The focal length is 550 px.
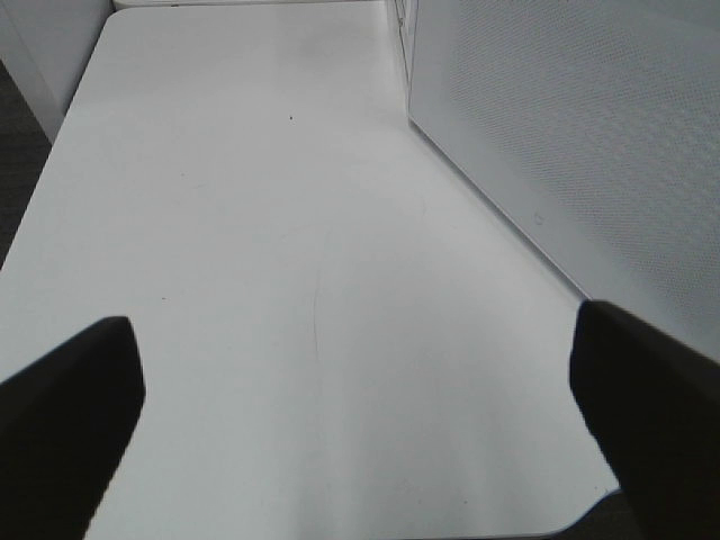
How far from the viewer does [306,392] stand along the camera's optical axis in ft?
1.256

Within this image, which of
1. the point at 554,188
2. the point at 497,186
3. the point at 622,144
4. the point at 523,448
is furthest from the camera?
the point at 497,186

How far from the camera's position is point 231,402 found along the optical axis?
379 mm

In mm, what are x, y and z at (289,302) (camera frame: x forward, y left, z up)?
(429, 53, -44)

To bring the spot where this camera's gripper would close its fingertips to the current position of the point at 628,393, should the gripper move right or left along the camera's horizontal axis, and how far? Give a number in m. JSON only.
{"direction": "right", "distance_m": 0.049}

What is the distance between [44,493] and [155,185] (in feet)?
1.501

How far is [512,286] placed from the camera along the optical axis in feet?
1.426

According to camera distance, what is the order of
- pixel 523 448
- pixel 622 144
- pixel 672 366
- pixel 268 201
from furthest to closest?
pixel 268 201 → pixel 523 448 → pixel 622 144 → pixel 672 366

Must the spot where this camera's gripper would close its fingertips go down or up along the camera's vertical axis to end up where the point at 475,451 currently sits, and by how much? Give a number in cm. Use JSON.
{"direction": "down", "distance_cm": 10.0}

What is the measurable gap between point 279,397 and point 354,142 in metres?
0.267

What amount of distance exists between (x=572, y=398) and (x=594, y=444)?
1.24 inches

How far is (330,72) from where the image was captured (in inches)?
24.33

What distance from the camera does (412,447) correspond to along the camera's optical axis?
35.8cm

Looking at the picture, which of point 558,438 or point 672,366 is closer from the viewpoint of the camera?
point 672,366

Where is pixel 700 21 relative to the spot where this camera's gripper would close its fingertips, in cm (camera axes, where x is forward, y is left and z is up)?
(13.5, -15.7, 13.4)

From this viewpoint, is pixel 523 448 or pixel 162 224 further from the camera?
pixel 162 224

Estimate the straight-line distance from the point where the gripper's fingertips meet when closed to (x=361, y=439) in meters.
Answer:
0.259

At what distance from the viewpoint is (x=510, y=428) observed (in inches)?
14.35

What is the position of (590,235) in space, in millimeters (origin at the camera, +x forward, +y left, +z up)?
(380, -158, 7)

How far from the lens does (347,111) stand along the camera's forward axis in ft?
1.886

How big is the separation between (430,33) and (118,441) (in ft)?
1.370

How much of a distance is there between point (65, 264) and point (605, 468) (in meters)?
0.425

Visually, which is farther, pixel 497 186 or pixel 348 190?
pixel 348 190

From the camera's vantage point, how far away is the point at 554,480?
344 millimetres

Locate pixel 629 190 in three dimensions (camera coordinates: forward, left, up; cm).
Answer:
(33.3, -16.2, 3.3)

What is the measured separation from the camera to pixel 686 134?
0.936 feet

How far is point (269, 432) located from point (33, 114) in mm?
445
